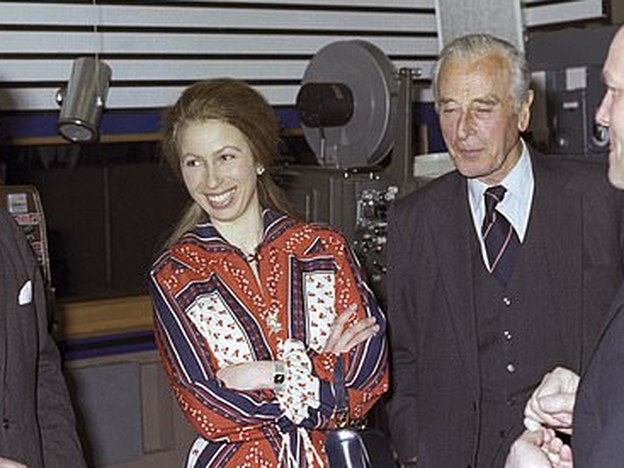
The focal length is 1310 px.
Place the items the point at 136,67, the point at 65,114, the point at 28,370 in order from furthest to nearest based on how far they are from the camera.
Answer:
the point at 136,67
the point at 65,114
the point at 28,370

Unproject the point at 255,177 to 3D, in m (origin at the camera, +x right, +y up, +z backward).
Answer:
(-0.15, 0.15, -3.55)

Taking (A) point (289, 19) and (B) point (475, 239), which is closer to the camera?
(B) point (475, 239)

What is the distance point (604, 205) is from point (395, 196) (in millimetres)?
1119

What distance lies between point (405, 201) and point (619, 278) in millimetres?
646

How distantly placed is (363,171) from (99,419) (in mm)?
1416

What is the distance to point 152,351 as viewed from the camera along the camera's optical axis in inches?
204

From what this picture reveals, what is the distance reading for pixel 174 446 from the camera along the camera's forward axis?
5.21 metres

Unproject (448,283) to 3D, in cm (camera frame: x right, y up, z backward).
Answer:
(37, -13, -353)

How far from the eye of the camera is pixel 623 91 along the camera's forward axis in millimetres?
2070

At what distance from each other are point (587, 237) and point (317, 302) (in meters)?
0.75

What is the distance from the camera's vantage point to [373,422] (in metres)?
5.09

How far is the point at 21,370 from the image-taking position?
3.12 m

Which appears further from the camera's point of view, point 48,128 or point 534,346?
point 48,128

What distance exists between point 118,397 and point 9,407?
2.06 meters

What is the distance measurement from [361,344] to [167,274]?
1.75ft

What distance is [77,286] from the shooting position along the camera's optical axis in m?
5.99

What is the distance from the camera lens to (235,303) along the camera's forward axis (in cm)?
336

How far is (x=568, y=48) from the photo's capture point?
583 centimetres

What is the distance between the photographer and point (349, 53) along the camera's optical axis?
4.81 meters

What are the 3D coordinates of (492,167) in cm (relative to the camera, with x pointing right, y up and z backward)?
(49, 18, -353)

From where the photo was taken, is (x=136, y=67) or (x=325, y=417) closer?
(x=325, y=417)

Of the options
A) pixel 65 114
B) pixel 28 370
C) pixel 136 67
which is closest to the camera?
pixel 28 370
